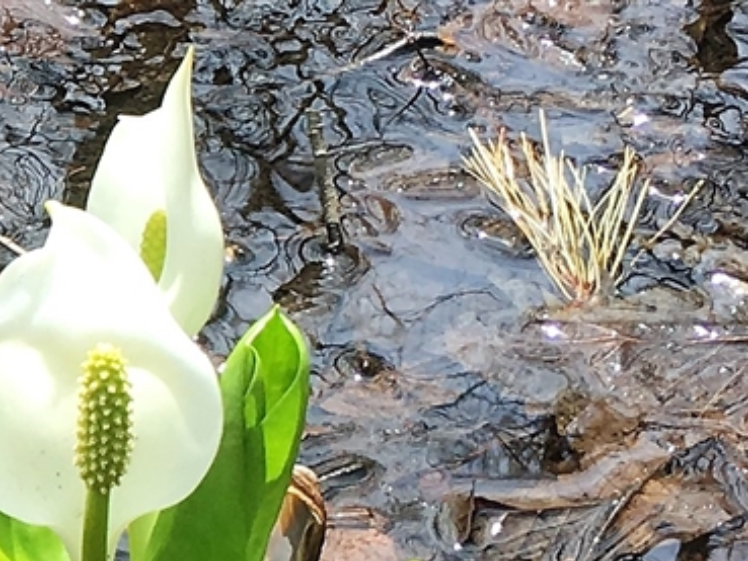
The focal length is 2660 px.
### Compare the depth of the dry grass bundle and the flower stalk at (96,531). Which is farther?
The dry grass bundle, by depth.

